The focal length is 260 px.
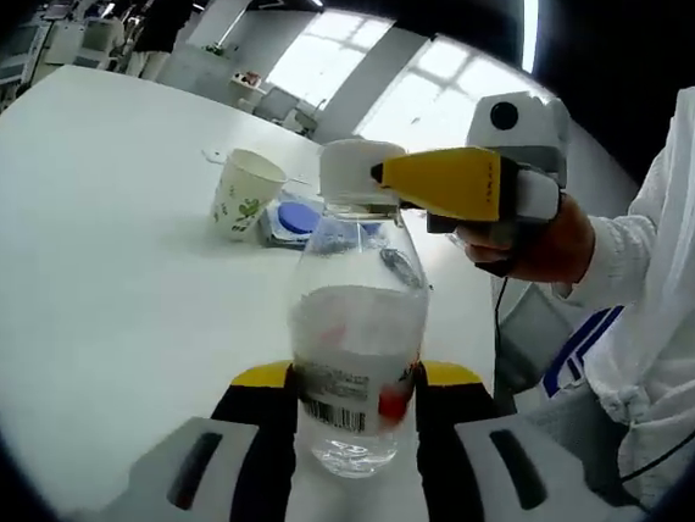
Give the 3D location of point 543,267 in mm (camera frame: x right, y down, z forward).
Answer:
(156, 7, 162)

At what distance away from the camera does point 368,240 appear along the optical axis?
8.2cm

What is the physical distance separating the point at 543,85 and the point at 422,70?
1452mm

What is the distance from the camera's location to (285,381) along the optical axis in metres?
0.093

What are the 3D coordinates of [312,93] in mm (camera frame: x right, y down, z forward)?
(-527, -2415, 3127)

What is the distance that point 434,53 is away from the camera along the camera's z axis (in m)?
2.217

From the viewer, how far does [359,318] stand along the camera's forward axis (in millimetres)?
81

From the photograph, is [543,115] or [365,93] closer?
[543,115]

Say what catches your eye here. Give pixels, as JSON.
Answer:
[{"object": "clear water bottle", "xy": [355, 338]}]

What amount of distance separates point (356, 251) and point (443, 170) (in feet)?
0.126

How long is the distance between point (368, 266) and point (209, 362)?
0.432ft

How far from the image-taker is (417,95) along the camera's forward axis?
2.416 metres

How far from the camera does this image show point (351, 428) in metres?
0.095

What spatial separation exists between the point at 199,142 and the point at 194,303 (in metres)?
0.371

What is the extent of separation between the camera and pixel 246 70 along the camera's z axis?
378.8cm

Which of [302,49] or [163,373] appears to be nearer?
[163,373]

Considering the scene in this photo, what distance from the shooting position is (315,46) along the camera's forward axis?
119.58 inches
